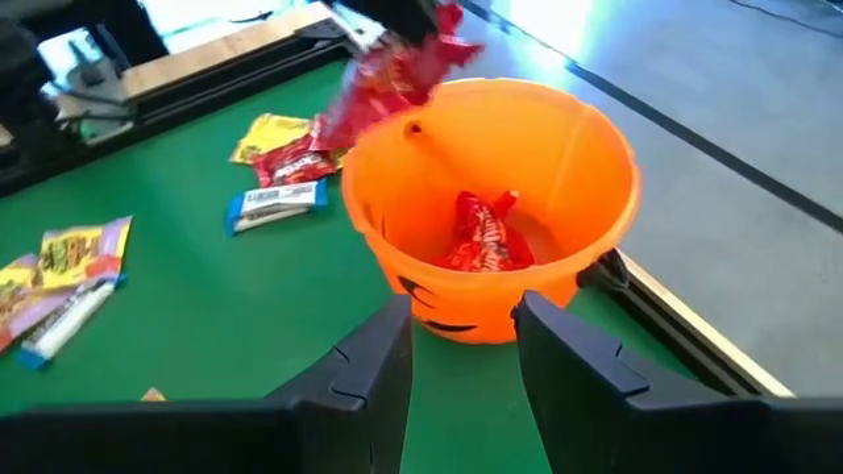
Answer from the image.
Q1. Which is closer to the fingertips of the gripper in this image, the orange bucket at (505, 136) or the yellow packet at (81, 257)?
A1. the orange bucket

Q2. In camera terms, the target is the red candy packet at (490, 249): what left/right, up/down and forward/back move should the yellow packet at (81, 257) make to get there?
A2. right 38.2 cm; up 0.9 cm; back 4.8 cm

